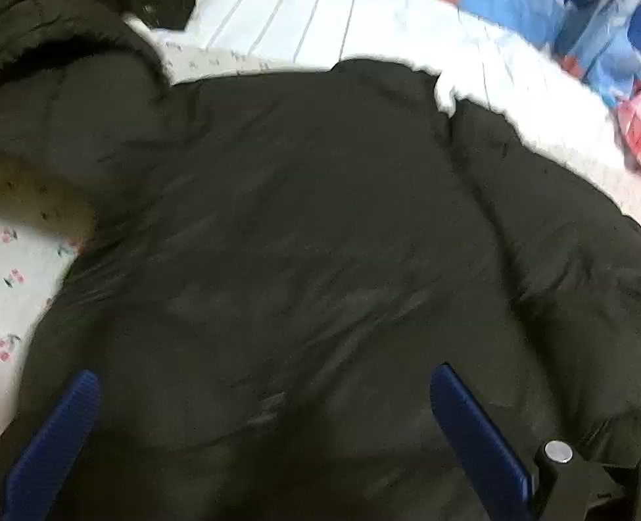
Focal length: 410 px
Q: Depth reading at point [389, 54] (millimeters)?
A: It's 525 mm away.
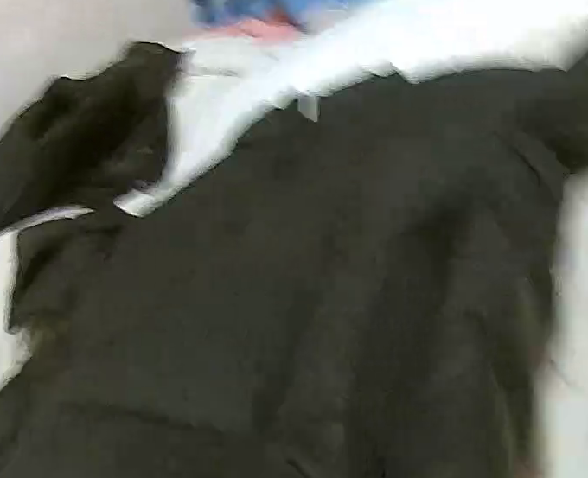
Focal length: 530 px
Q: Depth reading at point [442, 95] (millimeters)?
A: It's 354 mm away.
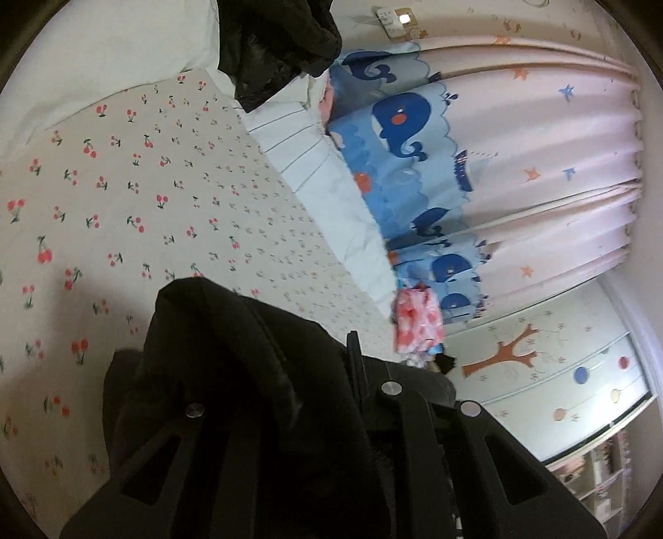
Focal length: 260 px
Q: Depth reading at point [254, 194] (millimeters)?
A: It's 369 mm away.
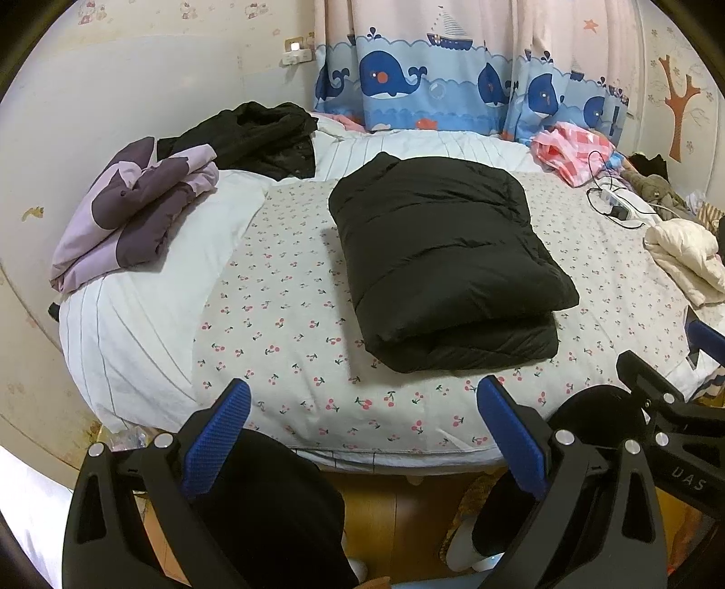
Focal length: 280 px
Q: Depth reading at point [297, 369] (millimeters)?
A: It's 325 mm away.
